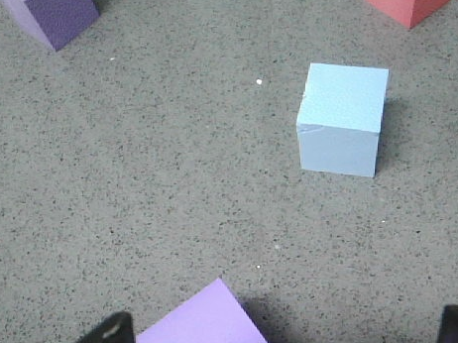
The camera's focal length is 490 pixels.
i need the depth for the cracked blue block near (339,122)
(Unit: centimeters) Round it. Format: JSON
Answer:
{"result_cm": 35}
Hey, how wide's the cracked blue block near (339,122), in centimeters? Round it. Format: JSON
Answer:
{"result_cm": 6}
